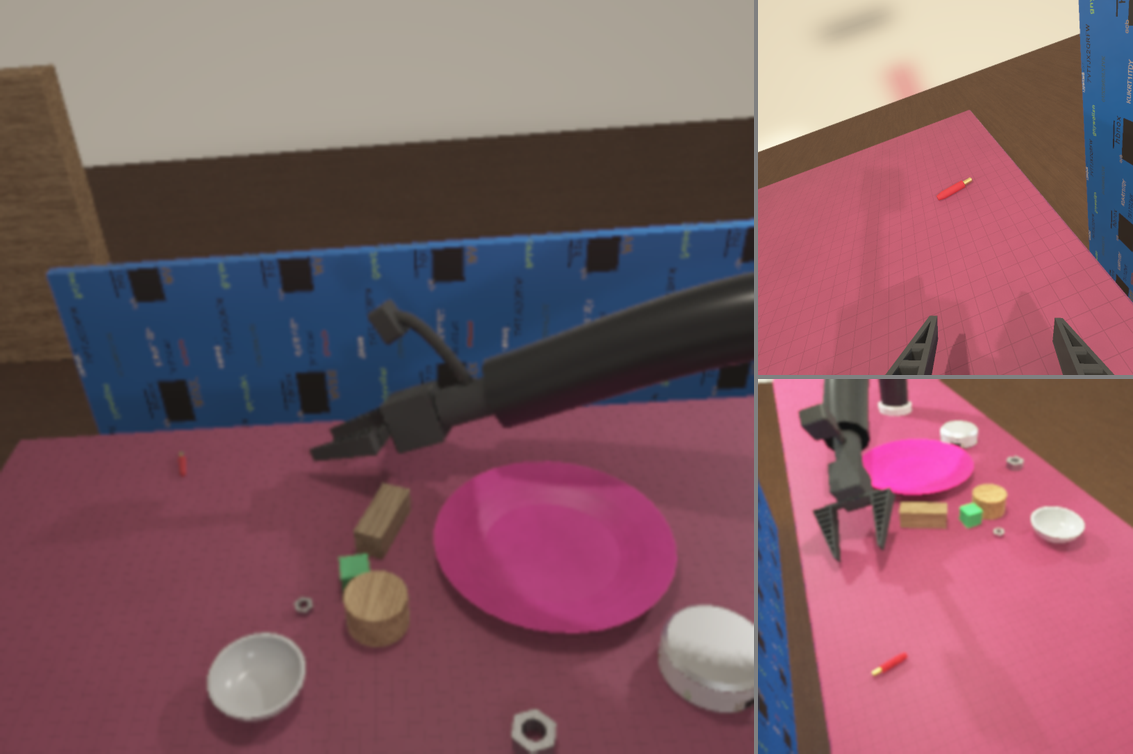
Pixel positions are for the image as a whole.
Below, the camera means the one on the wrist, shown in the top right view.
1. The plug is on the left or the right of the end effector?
left
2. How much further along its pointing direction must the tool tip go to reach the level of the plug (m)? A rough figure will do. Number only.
0.16
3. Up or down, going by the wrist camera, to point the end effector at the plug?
up
